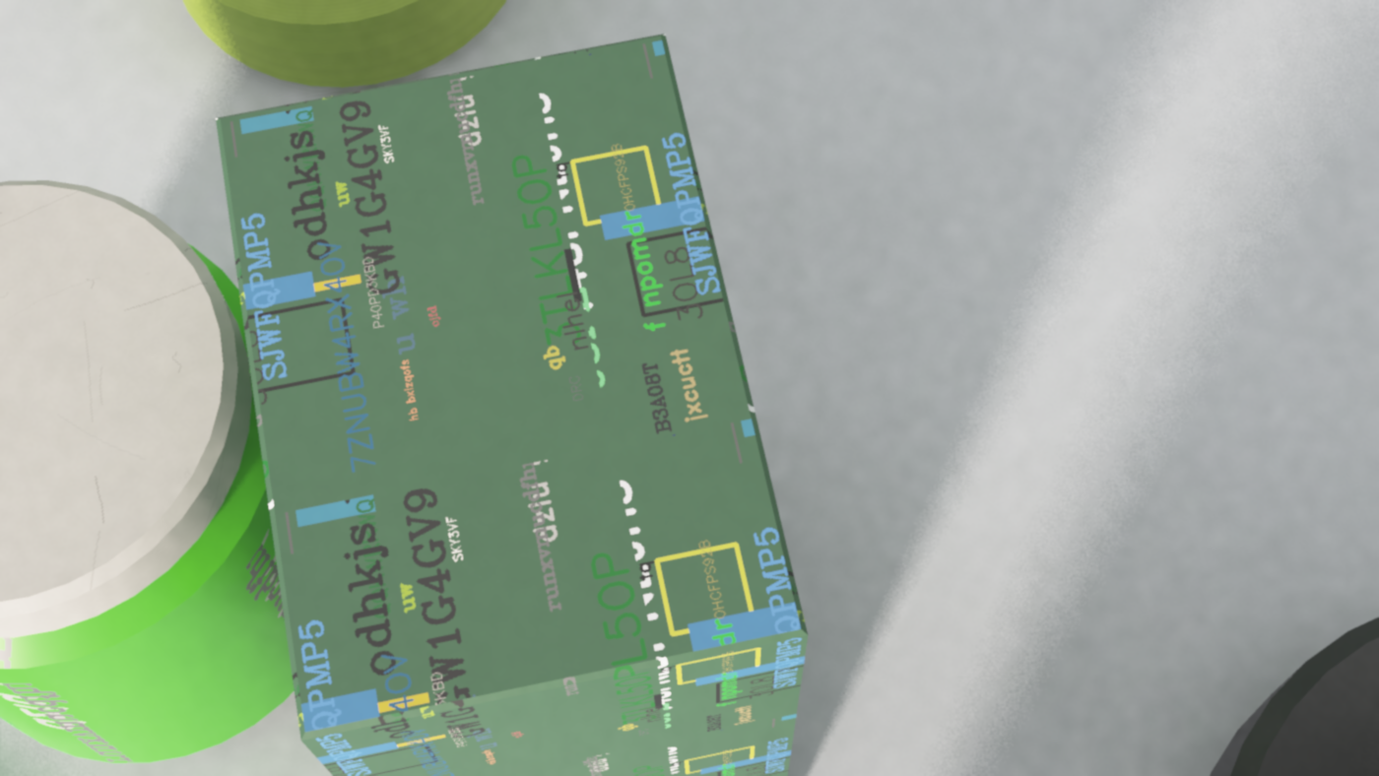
[request] I'm wondering how far the box at (510,429) is from the spot at pixel (276,427).
A: 0.055 meters
B: 0.032 meters
[reply] B
[request] Say the depth of the spot at pixel (622,593).
A: 0.270 meters
B: 0.057 meters
C: 0.124 meters
[reply] A
[request] From the spot at pixel (752,359), how far is the spot at pixel (33,704)?
A: 0.083 meters
B: 0.344 meters
C: 0.169 meters
D: 0.700 meters
[reply] C
[request] Could you check which is nearer to the camera, the spot at pixel (33,704) or the box at (510,429)?
A: the spot at pixel (33,704)
B: the box at (510,429)
[reply] B
